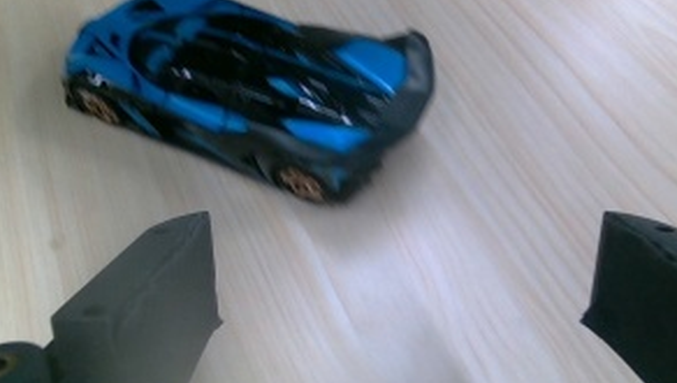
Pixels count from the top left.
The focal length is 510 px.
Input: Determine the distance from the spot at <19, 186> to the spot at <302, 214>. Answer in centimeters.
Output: 10.9 cm
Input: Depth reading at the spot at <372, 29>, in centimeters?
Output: 23.7 cm
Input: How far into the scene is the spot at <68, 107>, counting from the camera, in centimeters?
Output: 21.6 cm
